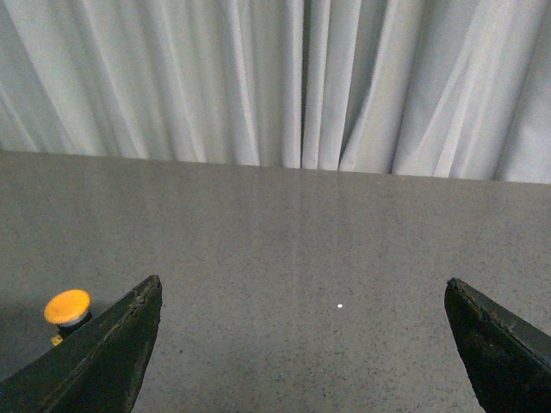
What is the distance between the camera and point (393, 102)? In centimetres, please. 59.2 cm
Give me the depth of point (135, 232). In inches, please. 21.0 in
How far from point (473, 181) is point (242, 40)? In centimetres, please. 48.9 cm
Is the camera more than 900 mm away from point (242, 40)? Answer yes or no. No
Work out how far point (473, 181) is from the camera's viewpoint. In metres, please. 0.632 m
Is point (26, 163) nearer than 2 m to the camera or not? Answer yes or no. Yes
